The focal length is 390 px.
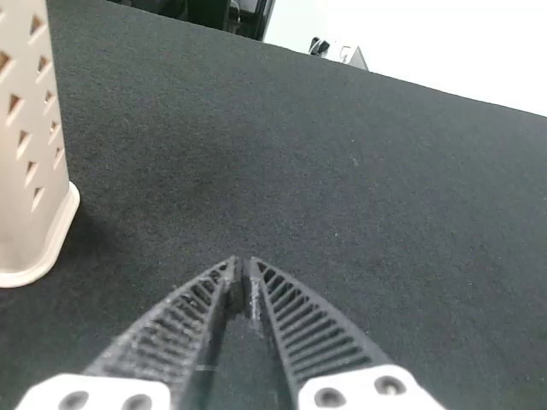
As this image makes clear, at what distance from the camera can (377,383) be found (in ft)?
0.262

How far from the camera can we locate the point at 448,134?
1.319ft

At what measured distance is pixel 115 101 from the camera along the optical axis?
0.300 metres

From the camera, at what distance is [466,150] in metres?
0.392

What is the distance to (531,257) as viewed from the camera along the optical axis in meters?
0.303

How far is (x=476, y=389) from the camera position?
22.1 cm

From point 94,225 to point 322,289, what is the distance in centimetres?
14.1

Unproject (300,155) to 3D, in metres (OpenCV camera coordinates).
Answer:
(0.025, -0.036, 0.315)

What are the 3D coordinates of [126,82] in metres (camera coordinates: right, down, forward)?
(-0.117, -0.096, 0.317)

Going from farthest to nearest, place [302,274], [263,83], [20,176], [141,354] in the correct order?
1. [263,83]
2. [302,274]
3. [20,176]
4. [141,354]

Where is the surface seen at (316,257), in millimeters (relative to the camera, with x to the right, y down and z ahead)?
(31, 37, 252)

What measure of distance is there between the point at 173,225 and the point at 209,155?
0.226ft

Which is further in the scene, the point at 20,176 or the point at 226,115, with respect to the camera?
the point at 226,115

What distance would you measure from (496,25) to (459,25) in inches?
3.71

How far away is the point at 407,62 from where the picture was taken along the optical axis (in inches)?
48.36

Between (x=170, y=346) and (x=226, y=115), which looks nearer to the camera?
(x=170, y=346)

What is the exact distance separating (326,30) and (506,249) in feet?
3.780

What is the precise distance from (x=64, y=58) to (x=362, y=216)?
0.885ft

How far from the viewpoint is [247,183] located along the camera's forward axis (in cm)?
27.9

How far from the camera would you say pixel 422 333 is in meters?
0.235

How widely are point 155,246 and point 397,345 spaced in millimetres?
152

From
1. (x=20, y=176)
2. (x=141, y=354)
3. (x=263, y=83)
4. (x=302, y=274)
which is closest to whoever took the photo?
(x=141, y=354)

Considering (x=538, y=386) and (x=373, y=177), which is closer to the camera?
(x=538, y=386)
